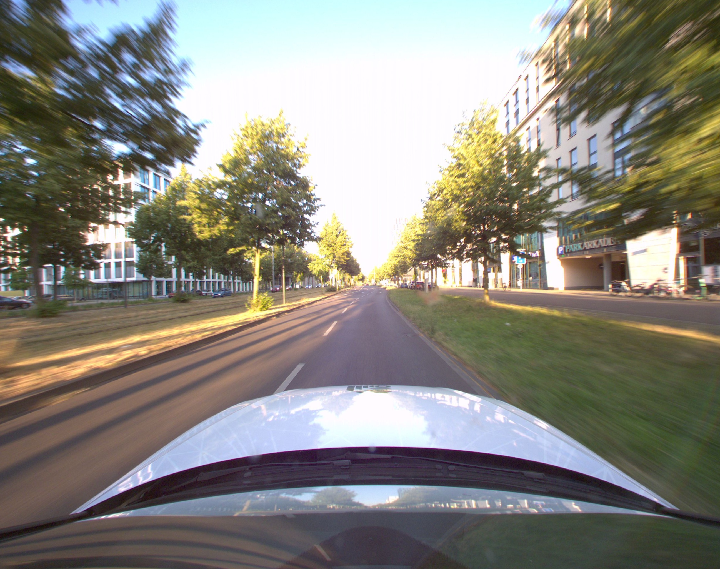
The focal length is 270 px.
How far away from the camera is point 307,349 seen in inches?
254

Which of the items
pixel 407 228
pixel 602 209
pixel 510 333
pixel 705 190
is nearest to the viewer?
pixel 705 190

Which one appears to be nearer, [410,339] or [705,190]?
[705,190]

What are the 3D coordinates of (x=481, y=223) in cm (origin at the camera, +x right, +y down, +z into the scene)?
(553, -276, 1276)

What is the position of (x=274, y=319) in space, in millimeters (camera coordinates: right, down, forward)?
(-3989, 1591, 11929)

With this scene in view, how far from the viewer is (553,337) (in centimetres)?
630

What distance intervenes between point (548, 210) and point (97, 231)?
36.9 metres

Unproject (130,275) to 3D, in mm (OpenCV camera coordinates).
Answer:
(-41403, -1341, 47553)

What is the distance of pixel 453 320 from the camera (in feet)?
31.4

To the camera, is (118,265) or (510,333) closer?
(510,333)

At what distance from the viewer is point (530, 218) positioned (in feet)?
38.2

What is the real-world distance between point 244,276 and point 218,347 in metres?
54.3

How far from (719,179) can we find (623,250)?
23.3 metres

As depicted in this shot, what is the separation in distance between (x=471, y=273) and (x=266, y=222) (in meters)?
44.1

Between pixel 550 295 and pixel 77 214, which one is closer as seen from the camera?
pixel 77 214

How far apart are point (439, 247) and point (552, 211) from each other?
5.53 m

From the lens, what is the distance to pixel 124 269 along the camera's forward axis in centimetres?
4761

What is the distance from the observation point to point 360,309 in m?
15.9

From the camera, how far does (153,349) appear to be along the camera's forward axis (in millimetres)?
5803

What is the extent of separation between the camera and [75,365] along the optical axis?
15.2ft

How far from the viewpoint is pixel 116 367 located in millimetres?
4665

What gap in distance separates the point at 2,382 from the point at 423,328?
28.1 feet

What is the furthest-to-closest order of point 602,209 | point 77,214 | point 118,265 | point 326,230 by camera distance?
point 118,265 → point 326,230 → point 77,214 → point 602,209
